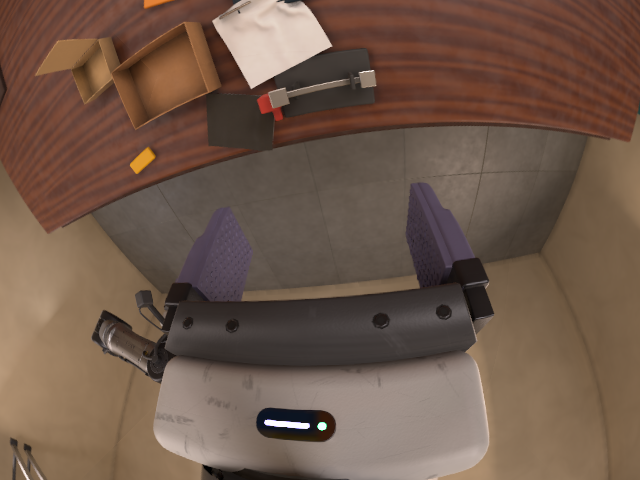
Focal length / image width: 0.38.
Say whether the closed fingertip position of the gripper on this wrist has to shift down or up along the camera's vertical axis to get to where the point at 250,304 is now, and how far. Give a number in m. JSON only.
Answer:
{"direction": "down", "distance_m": 0.031}

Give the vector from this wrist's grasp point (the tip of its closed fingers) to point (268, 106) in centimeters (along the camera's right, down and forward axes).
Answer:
(-9.5, -23.3, 25.6)

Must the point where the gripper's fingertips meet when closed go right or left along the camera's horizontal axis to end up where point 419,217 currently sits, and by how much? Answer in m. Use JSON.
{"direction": "right", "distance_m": 0.044}

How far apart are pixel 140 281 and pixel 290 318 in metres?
3.263

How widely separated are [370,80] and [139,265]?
304.1 centimetres

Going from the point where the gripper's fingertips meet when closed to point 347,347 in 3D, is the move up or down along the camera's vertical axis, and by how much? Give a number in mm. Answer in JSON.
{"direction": "down", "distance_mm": 38}

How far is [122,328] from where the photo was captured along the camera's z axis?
369mm

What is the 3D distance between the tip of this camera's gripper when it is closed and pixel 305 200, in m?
1.553

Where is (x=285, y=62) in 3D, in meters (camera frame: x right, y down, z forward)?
(-0.066, -0.338, 0.370)

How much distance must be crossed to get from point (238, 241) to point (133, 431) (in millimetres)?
3037

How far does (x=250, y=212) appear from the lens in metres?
1.743

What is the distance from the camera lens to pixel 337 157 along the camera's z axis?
4.654 ft

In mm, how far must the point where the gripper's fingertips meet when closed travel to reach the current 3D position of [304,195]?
1530

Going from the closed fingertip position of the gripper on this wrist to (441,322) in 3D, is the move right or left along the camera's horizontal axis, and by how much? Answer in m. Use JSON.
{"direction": "right", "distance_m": 0.031}

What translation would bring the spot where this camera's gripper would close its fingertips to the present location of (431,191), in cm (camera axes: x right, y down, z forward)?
(5.1, -1.2, -2.8)

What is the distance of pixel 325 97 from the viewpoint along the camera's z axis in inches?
16.71

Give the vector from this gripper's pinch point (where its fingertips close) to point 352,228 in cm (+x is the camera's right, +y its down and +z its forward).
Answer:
(24.7, -7.7, 169.9)

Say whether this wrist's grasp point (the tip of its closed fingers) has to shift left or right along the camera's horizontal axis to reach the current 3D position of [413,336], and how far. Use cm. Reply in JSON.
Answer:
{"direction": "right", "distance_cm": 2.3}

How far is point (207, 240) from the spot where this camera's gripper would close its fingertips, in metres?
0.061

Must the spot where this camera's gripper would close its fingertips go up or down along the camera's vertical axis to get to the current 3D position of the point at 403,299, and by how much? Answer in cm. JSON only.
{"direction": "down", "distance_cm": 2.7}
